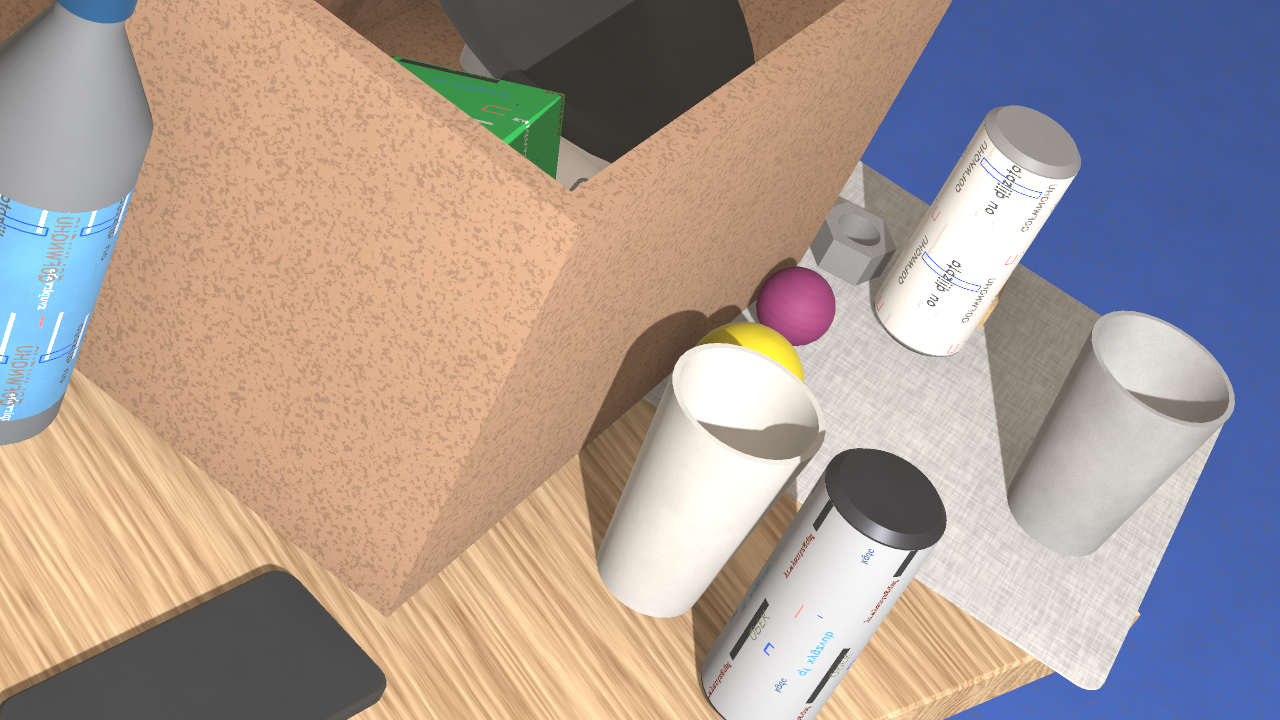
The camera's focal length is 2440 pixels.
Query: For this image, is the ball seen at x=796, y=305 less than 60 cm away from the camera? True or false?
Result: False
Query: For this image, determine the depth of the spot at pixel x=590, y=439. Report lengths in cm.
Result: It's 112 cm away.
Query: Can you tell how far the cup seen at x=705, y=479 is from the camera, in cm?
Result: Somewhere near 100 cm.
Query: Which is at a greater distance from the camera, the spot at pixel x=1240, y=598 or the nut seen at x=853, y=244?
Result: The spot at pixel x=1240, y=598 is further away.
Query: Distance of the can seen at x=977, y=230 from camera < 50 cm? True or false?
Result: False
